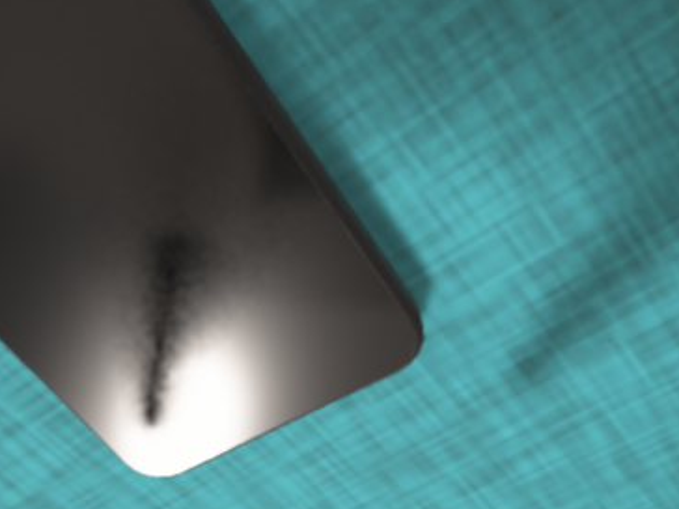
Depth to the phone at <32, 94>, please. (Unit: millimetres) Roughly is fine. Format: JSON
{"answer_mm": 106}

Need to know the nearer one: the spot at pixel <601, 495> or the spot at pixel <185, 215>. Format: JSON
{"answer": "spot at pixel <185, 215>"}

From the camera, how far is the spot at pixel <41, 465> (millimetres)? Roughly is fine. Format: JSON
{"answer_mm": 160}

